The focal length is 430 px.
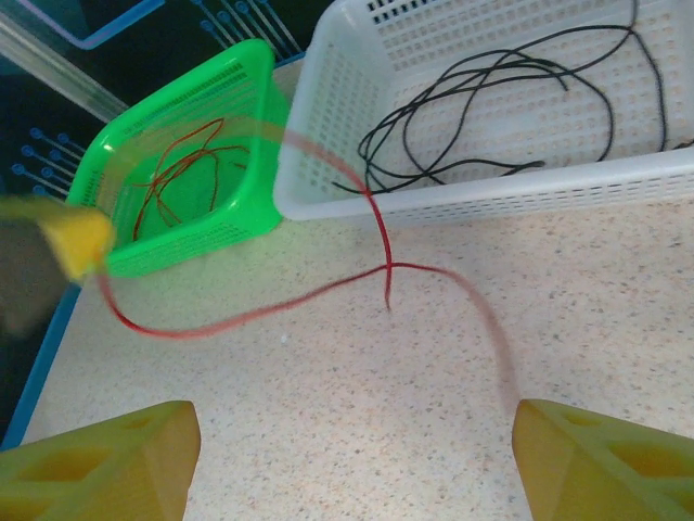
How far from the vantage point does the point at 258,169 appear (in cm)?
41.9

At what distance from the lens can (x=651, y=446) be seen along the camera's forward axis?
70mm

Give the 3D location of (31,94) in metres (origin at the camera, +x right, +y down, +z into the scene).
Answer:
(-0.548, -0.294, 0.727)

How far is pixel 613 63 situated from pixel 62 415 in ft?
2.517

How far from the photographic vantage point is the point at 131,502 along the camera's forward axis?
6.8 cm

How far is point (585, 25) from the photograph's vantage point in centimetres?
38.2

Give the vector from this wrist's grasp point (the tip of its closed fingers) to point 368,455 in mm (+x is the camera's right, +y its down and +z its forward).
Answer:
(15, 120, 250)

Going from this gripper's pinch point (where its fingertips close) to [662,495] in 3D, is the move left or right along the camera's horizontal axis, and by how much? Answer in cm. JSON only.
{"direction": "right", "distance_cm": 4.0}

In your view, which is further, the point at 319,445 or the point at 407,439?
the point at 319,445

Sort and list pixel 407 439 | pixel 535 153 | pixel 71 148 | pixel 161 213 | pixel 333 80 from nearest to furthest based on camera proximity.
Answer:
pixel 407 439 → pixel 535 153 → pixel 333 80 → pixel 161 213 → pixel 71 148

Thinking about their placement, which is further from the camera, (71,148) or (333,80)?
(71,148)

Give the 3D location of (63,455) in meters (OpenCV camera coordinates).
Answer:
(-0.048, 0.032, 0.071)

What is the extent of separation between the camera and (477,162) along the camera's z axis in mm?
389

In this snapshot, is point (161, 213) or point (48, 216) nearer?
point (48, 216)

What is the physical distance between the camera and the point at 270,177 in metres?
0.453

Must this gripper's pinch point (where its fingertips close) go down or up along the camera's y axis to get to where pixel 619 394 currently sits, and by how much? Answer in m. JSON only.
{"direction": "down", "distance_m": 0.050}

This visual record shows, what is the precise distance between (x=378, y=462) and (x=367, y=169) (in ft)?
0.901

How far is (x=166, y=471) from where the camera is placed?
0.261 ft

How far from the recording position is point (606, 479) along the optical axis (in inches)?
2.41

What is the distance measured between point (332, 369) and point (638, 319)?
0.244 m

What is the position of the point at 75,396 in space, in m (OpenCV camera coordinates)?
(-0.382, 0.184, 0.587)

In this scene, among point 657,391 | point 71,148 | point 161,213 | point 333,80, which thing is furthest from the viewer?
point 71,148

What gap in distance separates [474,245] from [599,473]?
12.41 inches

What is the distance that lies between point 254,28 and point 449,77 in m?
0.347

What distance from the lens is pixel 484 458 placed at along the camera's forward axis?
0.982 ft

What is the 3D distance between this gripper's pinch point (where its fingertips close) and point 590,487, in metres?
0.046

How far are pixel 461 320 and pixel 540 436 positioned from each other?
10.68 inches
